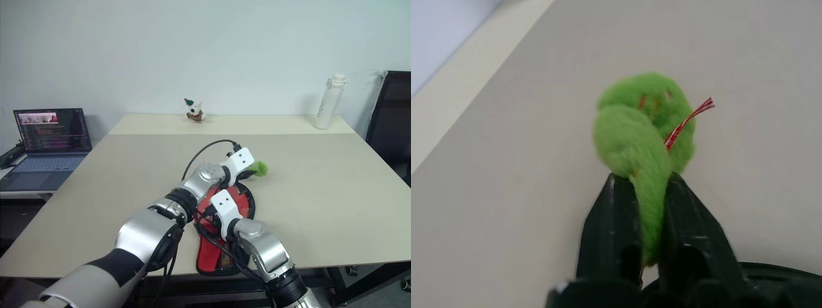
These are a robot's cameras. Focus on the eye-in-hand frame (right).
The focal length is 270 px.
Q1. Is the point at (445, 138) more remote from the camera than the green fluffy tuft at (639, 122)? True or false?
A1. true

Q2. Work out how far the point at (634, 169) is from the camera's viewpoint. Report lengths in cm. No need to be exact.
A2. 7

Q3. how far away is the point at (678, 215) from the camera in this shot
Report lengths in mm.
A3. 65

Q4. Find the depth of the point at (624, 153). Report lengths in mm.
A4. 76

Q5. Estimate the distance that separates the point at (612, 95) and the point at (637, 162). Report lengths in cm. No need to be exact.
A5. 3

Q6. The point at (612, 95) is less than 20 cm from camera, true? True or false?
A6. true

